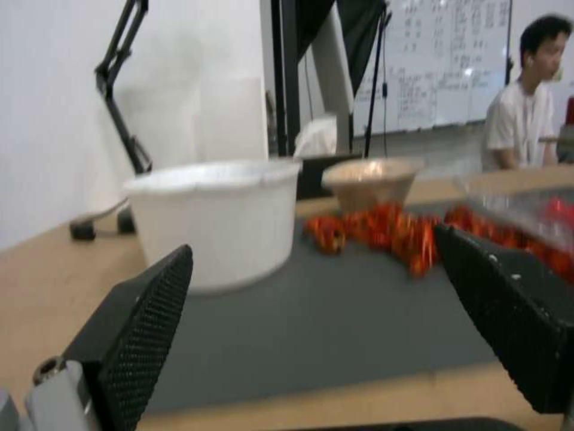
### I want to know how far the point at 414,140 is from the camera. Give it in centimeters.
274.0 cm

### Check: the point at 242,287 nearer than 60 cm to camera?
Yep

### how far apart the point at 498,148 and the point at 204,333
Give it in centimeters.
202.6 cm

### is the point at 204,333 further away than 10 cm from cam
Yep

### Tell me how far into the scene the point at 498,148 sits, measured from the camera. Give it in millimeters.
1720 mm

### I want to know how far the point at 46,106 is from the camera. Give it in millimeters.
686 mm

